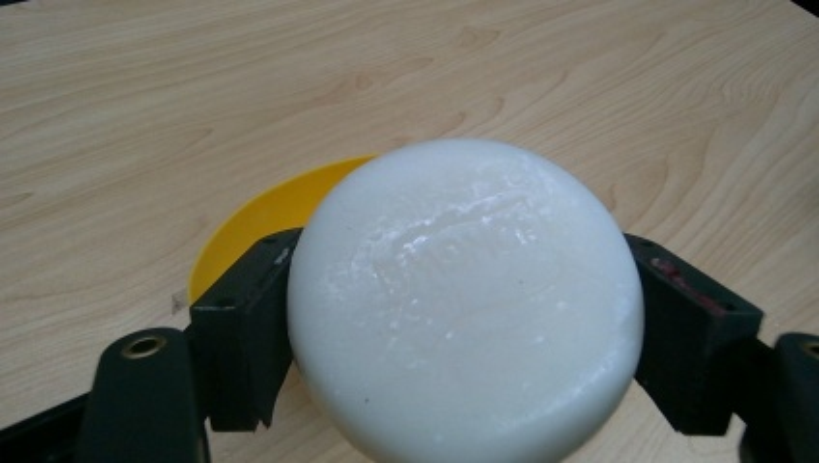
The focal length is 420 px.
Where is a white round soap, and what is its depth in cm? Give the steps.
Position in the image: (464, 305)
Endpoints: (288, 300), (640, 300)
Span in pixels = 640 − 288 = 352 px
Physical span ≈ 6.3 cm
Depth = focal length × physical span / span in pixels = 420 × 6.3 / 352 = 7.5 cm
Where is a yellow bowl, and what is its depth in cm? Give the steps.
Position in the image: (277, 211)
Endpoints: (191, 271), (355, 159)
Span in pixels = √((355 − 191)² + (271 − 159)²) = 199 px
Physical span ≈ 8.3 cm
Depth = focal length × physical span / span in pixels = 420 × 8.3 / 199 = 17.5 cm
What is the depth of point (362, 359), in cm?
6.9
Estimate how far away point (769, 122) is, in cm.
31.2
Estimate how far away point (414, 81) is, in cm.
29.6
